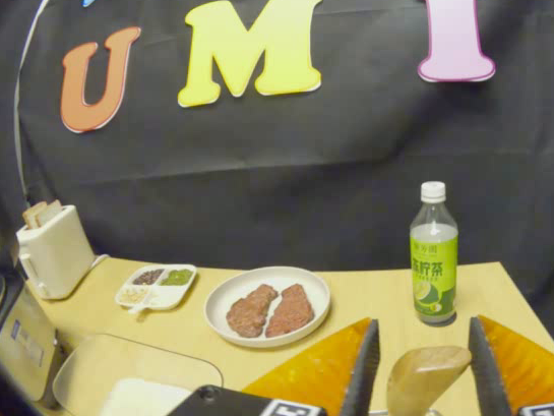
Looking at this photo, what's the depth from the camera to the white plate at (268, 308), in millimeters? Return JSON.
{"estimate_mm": 501}
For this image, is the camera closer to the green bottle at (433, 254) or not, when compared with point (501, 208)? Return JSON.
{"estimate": true}
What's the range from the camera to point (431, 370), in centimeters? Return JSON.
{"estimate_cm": 10.2}
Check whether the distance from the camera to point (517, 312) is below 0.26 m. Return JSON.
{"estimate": false}
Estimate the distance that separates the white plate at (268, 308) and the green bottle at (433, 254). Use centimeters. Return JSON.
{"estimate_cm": 27.6}
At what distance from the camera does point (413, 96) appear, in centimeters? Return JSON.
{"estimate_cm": 58.2}
